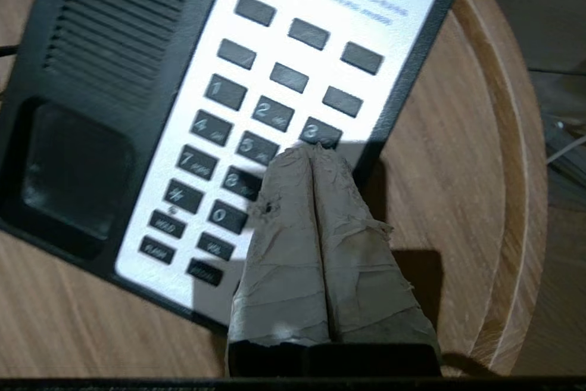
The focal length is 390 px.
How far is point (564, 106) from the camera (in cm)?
59.9
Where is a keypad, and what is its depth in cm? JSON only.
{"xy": [273, 112], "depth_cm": 14.8}
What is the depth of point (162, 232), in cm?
16.1
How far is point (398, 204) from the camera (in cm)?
18.9
